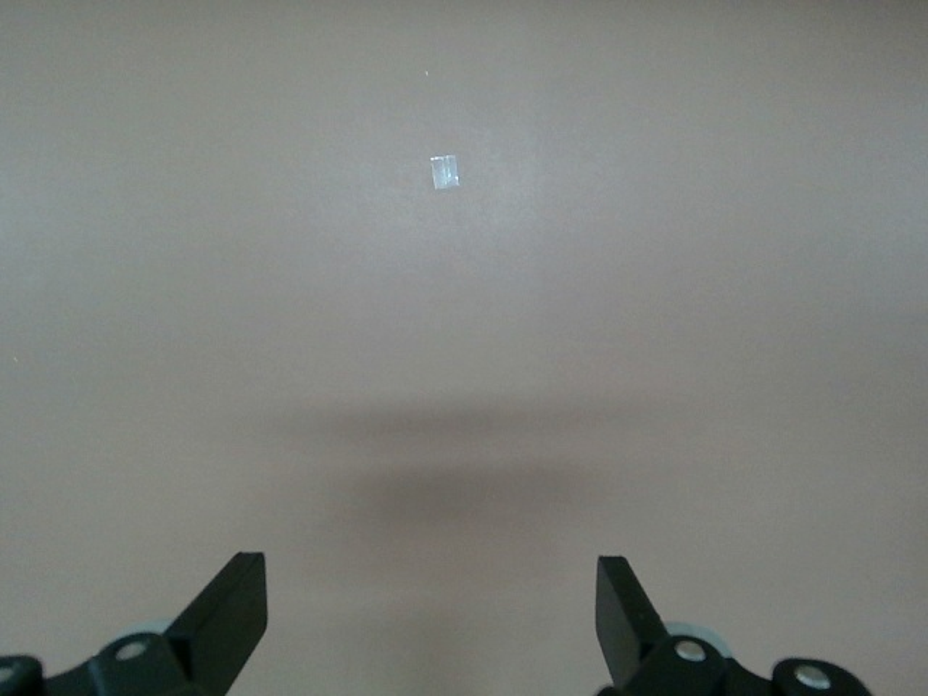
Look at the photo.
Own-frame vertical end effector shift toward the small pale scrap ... up
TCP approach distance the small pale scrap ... 16 inches
